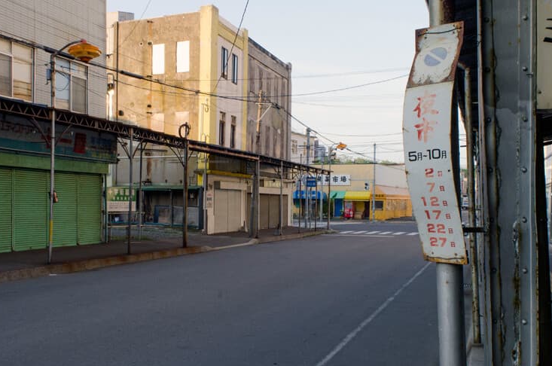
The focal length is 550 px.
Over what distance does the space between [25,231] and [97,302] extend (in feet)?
30.5

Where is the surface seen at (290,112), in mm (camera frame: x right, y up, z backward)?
(1133, 5575, -43523)

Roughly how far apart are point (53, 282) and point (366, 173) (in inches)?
2140

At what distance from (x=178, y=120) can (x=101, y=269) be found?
17.0 meters

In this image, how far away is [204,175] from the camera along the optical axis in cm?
3002

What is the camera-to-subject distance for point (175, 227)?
103 feet

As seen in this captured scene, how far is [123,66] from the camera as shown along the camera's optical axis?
33.3 meters

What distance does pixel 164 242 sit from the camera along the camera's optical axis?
77.3 ft

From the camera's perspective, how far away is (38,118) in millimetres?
15695

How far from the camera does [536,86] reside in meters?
3.28

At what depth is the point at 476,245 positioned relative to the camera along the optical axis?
5312mm

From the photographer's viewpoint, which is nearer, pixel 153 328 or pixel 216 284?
pixel 153 328

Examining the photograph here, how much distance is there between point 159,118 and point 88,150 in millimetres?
12073

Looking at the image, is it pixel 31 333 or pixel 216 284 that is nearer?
pixel 31 333

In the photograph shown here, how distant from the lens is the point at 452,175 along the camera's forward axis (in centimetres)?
284

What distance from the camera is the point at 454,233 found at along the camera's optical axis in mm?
2914

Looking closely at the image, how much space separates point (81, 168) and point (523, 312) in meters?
19.2

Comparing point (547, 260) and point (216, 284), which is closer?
point (547, 260)

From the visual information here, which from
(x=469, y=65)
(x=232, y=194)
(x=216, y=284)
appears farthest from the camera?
(x=232, y=194)

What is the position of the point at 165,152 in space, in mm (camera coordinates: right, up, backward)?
(-6380, 1759, -31748)

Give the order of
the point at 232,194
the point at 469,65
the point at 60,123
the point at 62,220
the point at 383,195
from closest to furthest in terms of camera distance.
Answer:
the point at 469,65
the point at 60,123
the point at 62,220
the point at 232,194
the point at 383,195

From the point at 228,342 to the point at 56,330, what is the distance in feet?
8.39

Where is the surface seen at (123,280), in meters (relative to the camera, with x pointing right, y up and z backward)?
(-3.74, -2.38, -13.50)
